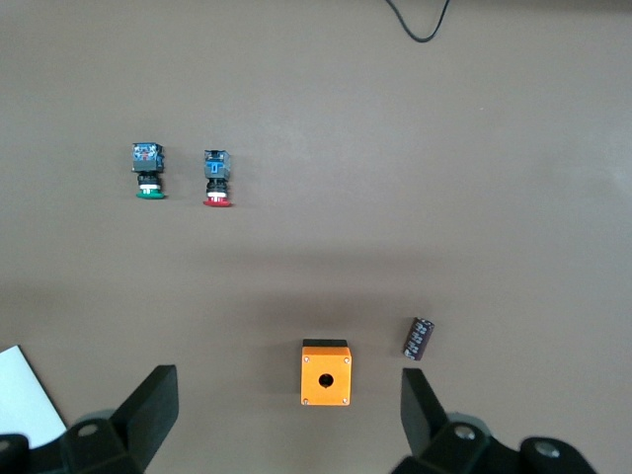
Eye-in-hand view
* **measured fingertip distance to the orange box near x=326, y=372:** 16 inches
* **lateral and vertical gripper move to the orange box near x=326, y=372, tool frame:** right: 1 inch, down: 7 inches
